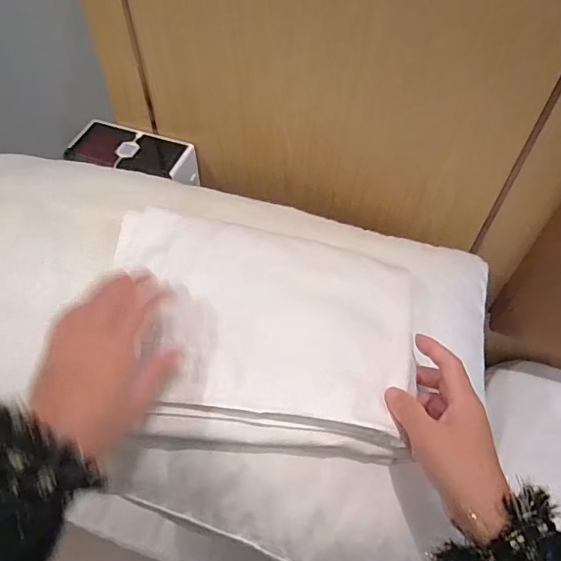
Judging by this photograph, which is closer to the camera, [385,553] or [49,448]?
[49,448]

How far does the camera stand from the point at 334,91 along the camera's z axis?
1.763 ft

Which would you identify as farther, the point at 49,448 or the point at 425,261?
the point at 425,261

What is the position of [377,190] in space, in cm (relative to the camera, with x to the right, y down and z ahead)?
(12.8, -11.9, 62.4)

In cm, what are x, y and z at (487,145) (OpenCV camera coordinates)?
(23.3, -15.1, 53.3)

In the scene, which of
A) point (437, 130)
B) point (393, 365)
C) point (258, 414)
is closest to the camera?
point (258, 414)

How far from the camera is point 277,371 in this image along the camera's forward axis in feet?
1.203

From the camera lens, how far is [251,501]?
0.368 m

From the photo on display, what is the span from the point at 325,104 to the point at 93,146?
325 millimetres

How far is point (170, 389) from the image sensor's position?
36.1 cm

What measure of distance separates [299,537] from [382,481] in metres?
0.078

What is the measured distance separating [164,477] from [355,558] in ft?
0.536

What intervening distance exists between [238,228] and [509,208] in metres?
0.353

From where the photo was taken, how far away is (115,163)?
63.2cm

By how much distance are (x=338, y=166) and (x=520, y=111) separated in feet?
0.701

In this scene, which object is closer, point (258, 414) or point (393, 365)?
point (258, 414)

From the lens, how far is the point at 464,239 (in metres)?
0.643

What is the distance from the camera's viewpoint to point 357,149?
58.8cm

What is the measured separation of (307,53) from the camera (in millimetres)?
515

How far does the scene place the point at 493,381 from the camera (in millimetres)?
726

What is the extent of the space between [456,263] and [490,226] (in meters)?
0.117

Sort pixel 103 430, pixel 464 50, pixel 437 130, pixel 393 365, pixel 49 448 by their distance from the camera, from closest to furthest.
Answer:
pixel 49 448 → pixel 103 430 → pixel 393 365 → pixel 464 50 → pixel 437 130

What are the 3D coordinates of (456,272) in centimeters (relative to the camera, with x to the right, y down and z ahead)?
(19.6, -0.9, 52.5)
